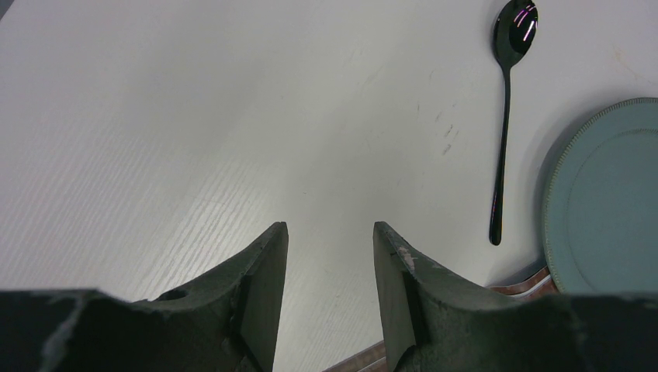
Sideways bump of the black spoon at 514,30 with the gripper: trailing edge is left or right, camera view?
left

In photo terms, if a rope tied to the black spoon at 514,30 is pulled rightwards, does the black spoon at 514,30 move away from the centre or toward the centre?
away from the centre

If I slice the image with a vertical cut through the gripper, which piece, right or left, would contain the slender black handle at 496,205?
right

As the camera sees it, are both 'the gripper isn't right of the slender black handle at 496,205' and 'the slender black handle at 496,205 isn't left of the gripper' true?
yes

